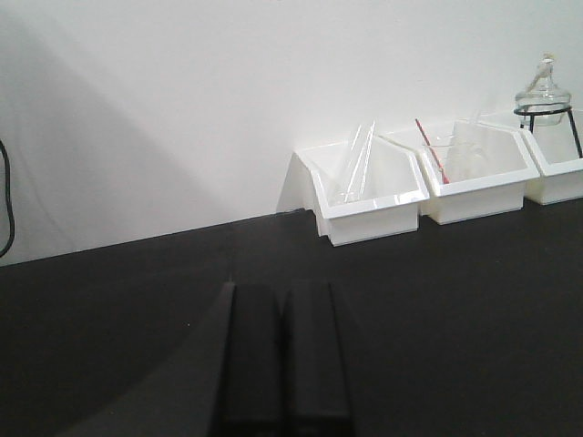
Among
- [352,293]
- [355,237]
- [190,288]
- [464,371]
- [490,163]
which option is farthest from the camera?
[490,163]

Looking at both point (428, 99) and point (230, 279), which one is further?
point (428, 99)

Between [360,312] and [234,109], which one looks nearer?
[360,312]

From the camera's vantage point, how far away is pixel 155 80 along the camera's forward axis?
76.1 cm

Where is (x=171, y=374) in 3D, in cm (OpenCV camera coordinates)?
(-1.9, 3.1, 7.9)

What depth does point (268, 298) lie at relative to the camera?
0.350 ft

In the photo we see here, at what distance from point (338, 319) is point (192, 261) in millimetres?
610

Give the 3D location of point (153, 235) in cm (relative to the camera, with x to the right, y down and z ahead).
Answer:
(-23.5, 6.8, 83.1)

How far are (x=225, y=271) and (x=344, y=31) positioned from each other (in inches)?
17.96

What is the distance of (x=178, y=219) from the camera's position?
0.83m

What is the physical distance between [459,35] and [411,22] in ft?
0.31

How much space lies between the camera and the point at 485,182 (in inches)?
24.99

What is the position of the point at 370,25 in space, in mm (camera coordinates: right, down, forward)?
(153, -297, 780)

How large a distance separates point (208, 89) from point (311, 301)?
718mm

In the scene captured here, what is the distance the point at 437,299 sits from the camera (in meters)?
0.48

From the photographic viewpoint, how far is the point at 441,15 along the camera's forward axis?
791 millimetres

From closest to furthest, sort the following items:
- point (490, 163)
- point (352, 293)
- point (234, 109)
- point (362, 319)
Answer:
point (362, 319) → point (352, 293) → point (490, 163) → point (234, 109)

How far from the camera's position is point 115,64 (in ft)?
2.45

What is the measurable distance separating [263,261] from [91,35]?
0.46 m

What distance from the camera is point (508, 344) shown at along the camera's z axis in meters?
0.40

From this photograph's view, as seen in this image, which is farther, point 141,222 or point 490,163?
point 141,222

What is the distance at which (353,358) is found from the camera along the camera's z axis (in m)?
0.09

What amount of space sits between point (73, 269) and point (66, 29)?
385mm
